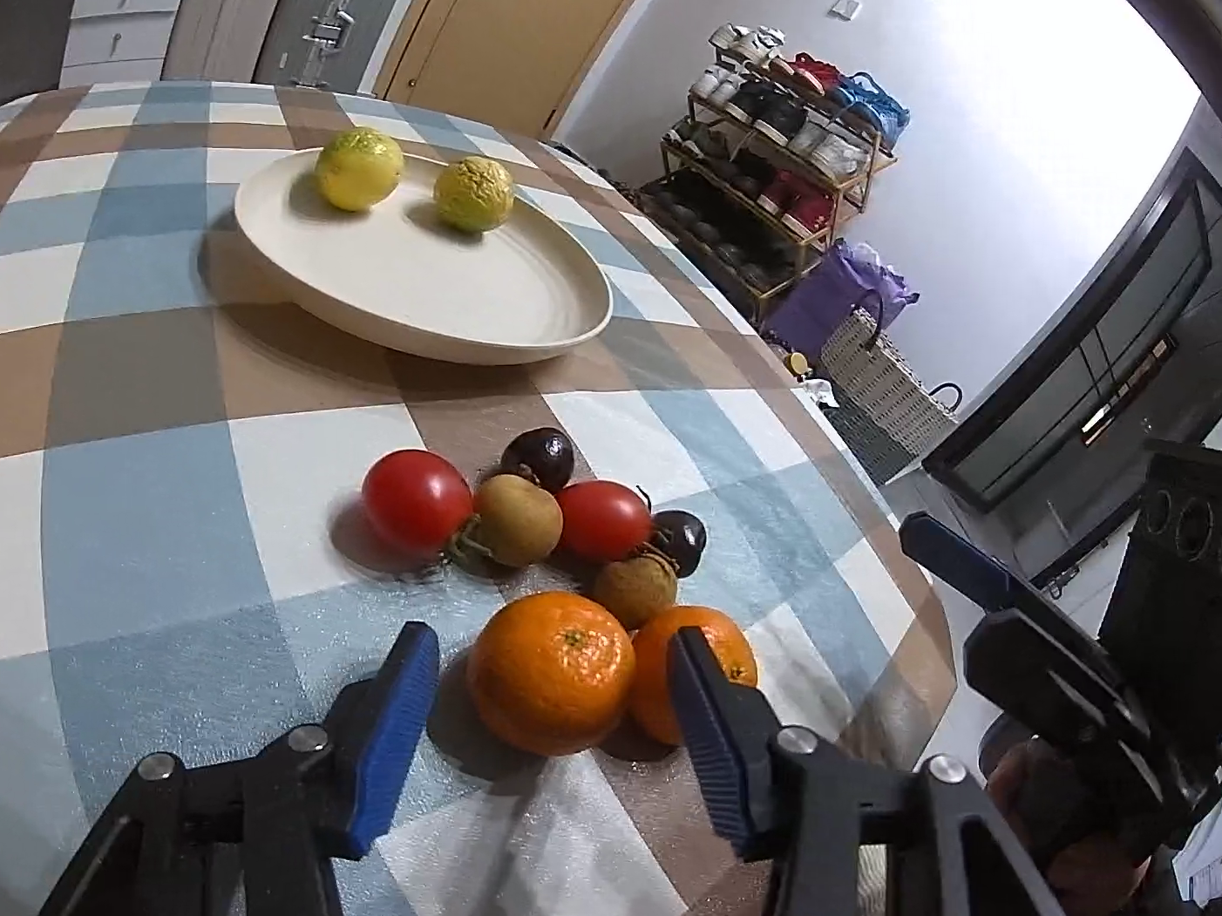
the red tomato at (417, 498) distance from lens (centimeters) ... 16.0
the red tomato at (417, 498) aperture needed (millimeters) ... 33
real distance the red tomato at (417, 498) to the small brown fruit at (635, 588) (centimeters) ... 8.2
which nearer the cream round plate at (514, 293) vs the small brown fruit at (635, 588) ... small brown fruit
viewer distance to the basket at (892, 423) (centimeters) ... 114.9
